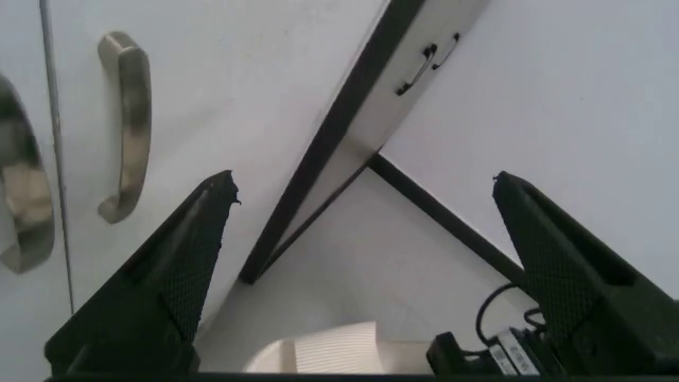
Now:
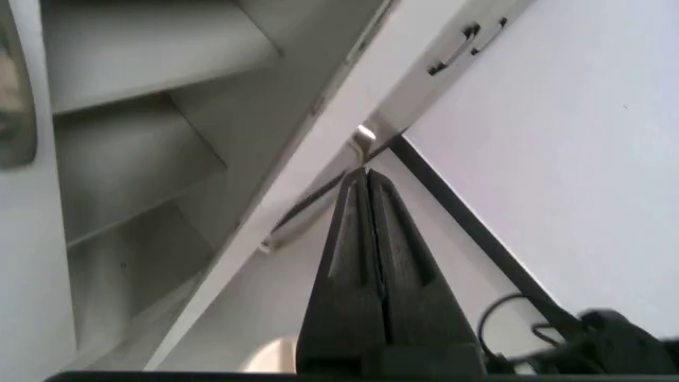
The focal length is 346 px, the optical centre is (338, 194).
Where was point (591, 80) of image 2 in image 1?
[546, 77]
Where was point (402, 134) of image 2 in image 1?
[379, 152]
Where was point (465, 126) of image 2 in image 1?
[438, 137]
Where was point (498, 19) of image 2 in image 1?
[451, 35]
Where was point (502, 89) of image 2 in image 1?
[466, 97]
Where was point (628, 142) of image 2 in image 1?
[591, 130]
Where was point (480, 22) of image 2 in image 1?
[435, 42]
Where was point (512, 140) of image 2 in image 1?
[485, 143]
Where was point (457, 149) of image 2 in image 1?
[434, 159]
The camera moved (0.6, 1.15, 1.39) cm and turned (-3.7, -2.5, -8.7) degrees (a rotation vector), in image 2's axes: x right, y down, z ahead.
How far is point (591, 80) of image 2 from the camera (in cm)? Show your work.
In image 1: (546, 77)
Lens distortion: small
Without the rotation = (546, 77) rotated by (3.7, 2.5, 8.7) degrees = (590, 84)
Shift in y = 84 - 80 = 4 px, too small to triangulate
Depth by eye ≈ 107.8 cm
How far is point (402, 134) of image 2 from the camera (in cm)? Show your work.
In image 1: (379, 152)
Lens distortion: small
Without the rotation = (379, 152) rotated by (3.7, 2.5, 8.7) degrees = (403, 137)
Shift in y = 137 - 134 = 3 px, too small to triangulate
Depth by eye ≈ 148.4 cm
